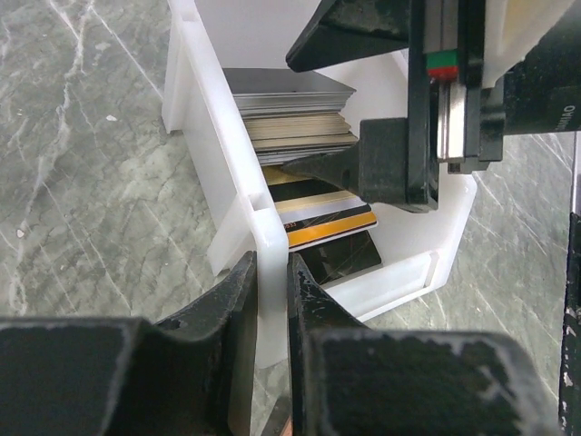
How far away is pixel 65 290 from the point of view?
160 millimetres

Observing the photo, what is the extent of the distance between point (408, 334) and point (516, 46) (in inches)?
2.83

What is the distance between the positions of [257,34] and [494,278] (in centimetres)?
24.1

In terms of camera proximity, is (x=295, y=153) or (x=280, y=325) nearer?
(x=280, y=325)

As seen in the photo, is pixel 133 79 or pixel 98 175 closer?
pixel 98 175

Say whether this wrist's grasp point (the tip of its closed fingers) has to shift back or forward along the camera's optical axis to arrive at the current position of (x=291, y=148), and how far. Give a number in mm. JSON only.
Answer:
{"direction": "forward", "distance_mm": 56}

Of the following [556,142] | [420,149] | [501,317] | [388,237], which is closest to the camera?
[420,149]

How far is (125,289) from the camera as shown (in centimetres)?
17.0

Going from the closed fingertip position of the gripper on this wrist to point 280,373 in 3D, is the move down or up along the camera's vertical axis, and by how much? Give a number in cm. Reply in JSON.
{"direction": "down", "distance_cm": 6.0}

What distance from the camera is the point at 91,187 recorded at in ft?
0.600

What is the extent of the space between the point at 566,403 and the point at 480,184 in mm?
174

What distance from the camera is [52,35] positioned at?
20.9cm

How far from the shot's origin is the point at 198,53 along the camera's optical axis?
5.70 inches

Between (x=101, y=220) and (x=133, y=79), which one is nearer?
(x=101, y=220)

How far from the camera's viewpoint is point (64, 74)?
0.202 meters

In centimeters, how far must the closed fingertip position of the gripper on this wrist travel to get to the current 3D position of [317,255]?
5.7

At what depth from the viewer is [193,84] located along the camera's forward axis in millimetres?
171

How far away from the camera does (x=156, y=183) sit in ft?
0.648

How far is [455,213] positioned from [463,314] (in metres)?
0.098

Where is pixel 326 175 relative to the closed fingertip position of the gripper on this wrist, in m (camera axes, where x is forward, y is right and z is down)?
(0.007, 0.015, -0.038)

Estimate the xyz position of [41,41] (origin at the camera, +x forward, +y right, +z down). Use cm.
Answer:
(20.5, -14.5, -10.4)

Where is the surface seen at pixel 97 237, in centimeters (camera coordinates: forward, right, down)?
(17.4, -9.5, 0.8)

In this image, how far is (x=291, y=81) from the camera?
0.211 m

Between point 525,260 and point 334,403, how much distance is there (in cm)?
32.5

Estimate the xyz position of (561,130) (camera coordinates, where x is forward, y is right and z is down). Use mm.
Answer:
(113, 87, -29)

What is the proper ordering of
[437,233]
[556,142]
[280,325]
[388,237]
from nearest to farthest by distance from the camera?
[280,325]
[437,233]
[388,237]
[556,142]

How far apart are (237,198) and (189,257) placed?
0.234ft
